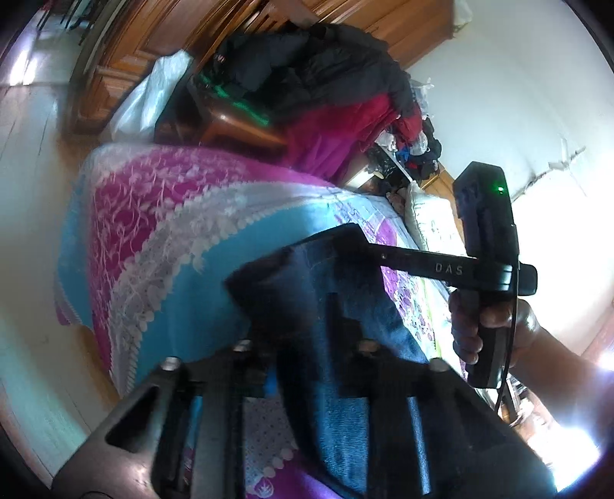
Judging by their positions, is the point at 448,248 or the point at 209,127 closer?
the point at 209,127

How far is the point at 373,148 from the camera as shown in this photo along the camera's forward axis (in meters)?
1.231

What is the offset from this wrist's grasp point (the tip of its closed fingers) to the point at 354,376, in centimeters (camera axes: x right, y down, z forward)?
(1.8, 1.2, -5.5)

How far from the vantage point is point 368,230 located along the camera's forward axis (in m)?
0.555

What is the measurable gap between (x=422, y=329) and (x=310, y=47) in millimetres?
903

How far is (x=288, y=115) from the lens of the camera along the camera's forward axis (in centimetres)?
72.3

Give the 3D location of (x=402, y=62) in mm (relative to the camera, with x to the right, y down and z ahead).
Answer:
(759, -1429, 1321)

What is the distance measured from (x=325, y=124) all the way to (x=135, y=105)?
0.678 m

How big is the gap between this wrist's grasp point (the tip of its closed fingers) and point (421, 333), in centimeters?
33.2

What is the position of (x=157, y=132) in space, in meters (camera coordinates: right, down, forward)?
(-0.487, -0.376, 0.609)

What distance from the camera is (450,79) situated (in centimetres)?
138.0

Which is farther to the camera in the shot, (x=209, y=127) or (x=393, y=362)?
(x=209, y=127)

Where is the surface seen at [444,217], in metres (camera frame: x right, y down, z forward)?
(0.870, -0.180, 1.302)

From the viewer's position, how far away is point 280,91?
667 mm

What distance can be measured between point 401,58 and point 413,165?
88.9 centimetres

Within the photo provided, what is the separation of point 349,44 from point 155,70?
0.688 meters

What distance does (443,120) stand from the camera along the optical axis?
1.505 meters

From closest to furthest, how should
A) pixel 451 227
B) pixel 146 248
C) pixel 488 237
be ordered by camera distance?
pixel 146 248 → pixel 488 237 → pixel 451 227

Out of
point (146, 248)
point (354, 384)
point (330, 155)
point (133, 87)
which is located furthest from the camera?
point (330, 155)

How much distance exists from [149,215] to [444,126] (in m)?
2.081

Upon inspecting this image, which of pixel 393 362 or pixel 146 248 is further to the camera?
pixel 146 248

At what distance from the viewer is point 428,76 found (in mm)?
1456

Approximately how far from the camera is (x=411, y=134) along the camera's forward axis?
1.238 m

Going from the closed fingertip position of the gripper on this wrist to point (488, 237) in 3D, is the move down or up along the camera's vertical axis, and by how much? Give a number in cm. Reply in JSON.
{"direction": "up", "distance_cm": 4.1}

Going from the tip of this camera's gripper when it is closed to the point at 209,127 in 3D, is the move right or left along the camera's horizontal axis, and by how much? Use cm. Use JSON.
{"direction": "left", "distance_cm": 24.3}

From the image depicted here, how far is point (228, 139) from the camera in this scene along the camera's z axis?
1.969 ft

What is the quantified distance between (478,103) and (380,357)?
88.84 inches
